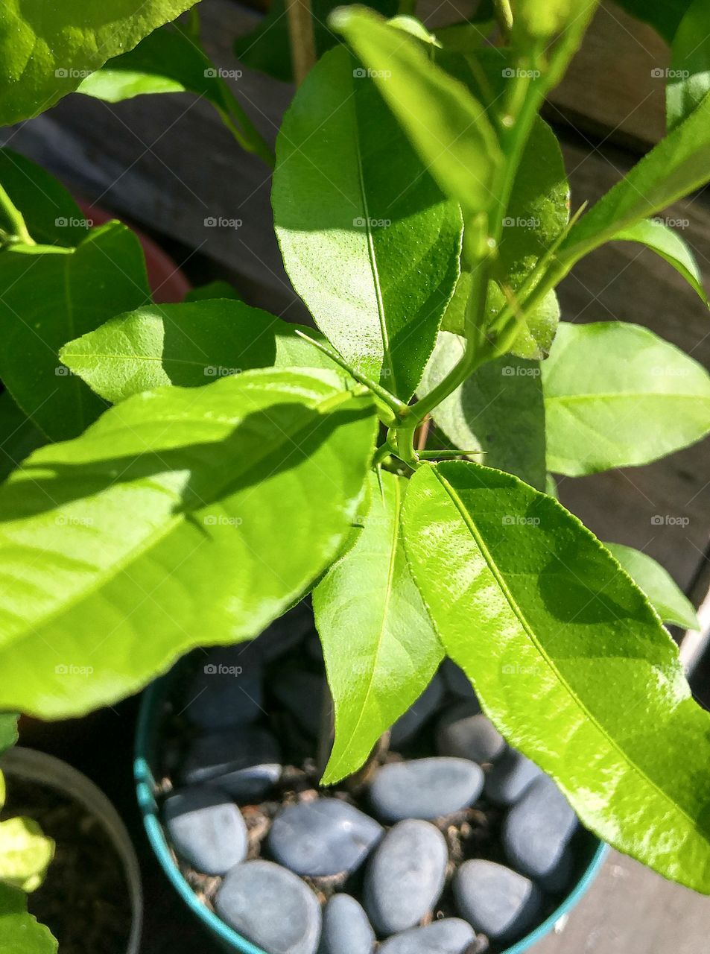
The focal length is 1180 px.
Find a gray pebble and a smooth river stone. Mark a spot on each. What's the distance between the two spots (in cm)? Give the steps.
Gray pebble: at (405, 876), depth ≈ 44.0 cm
Smooth river stone: at (322, 838), depth ≈ 44.9 cm
Difference in the image plane ≈ 3.3 cm
Depth difference = 44.9 − 44.0 = 0.9 cm
Distance = √(difference in the image plane² + depth difference²) = √(3.3² + 0.9²) = 3.4 cm
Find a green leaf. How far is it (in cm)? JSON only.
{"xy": [363, 225], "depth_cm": 32.1}
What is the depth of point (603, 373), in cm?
39.7
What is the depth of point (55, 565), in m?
0.252
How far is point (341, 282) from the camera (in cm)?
31.9
